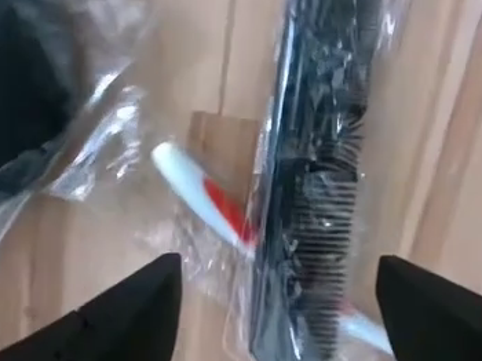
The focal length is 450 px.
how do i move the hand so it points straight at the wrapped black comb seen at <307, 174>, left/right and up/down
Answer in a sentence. I'd say 0.4 in right and 0.7 in up.
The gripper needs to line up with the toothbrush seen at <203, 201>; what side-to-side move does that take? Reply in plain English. 0.9 in left to line up with the toothbrush seen at <203, 201>.
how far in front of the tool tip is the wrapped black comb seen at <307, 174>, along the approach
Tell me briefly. 1.3 in from the fingertips.
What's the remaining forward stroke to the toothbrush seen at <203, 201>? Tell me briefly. 1.2 in ahead.
